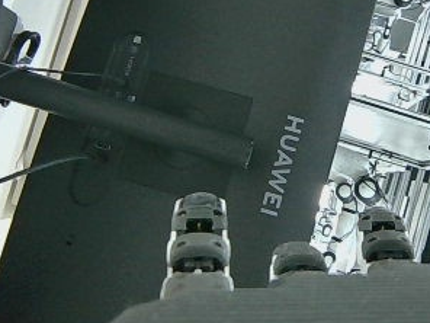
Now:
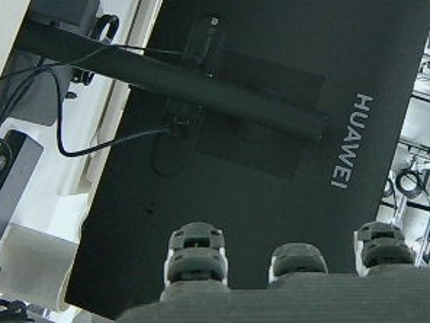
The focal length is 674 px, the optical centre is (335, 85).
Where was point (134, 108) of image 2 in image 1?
[52, 134]
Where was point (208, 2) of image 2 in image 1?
[130, 20]
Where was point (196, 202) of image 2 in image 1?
[118, 233]
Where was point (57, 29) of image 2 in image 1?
out of view
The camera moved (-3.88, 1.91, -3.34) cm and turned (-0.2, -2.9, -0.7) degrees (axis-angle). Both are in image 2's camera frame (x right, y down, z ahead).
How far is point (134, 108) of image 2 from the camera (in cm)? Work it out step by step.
Same point in image 1: (52, 134)
Lens distortion: small
With the camera's turn undone = (52, 134) rotated by (0.2, 2.9, 0.7) degrees = (91, 128)
Parallax in x = 91 - 134 = -43 px
Pixels from centre = 91 - 335 = -244 px
Depth = (focal length * move right - pixels from centre * move ahead) / parallax = (674 * (-3.88) - (-244) * (-3.34)) / (-43) = (-2615.12 - 814.96) / (-43) = -3430.08 / (-43) = 79.8 cm
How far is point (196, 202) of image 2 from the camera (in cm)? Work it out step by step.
Same point in image 1: (118, 233)
Lens distortion: small
With the camera's turn undone = (118, 233) rotated by (0.2, 2.9, 0.7) degrees = (153, 226)
Parallax in x = 153 - 196 = -43 px
Pixels from centre = 153 - 335 = -182 px
Depth = (focal length * move right - pixels from centre * move ahead) / parallax = (674 * (-3.88) - (-182) * (-3.34)) / (-43) = (-2615.12 - 607.88) / (-43) = -3223 / (-43) = 75.0 cm
